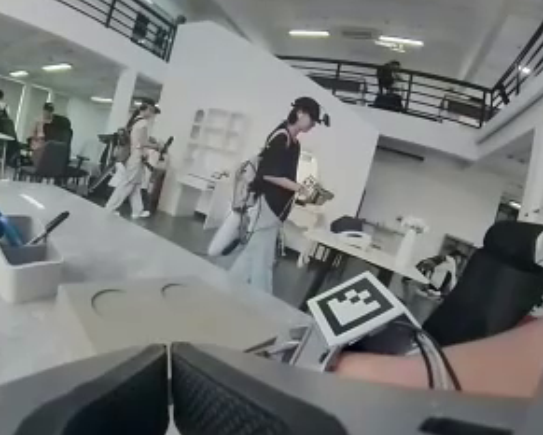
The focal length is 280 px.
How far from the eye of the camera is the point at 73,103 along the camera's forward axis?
5434mm

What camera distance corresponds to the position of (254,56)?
399.8 centimetres

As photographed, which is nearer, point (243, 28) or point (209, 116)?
point (209, 116)

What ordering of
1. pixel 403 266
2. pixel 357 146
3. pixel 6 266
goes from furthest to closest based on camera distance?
pixel 357 146
pixel 403 266
pixel 6 266

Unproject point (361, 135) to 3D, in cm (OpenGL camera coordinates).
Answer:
(119.5, 103.3, -375.6)

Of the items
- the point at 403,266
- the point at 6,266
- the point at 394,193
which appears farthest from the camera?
the point at 394,193

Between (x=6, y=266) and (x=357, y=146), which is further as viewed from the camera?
(x=357, y=146)

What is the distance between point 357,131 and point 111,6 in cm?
414.2

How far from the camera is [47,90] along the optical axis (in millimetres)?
5006

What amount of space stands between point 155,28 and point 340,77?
3.737 metres

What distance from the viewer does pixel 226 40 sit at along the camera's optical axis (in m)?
4.100

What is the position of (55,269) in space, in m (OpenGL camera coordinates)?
(-0.290, -0.081, -0.307)

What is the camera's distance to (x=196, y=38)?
13.973 feet

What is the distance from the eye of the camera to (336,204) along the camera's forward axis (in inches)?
154.45

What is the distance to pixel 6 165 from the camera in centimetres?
224.2

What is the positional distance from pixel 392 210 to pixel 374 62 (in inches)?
167.07

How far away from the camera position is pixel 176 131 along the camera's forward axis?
437.8cm

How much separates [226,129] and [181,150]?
84.0 centimetres

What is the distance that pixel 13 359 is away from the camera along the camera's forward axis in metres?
0.196

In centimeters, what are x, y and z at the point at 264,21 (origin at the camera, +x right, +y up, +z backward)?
(15.2, 544.9, -711.5)

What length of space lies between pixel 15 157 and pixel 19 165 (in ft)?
0.332

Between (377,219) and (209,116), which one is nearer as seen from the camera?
(209,116)

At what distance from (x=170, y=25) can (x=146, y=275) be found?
18.892ft
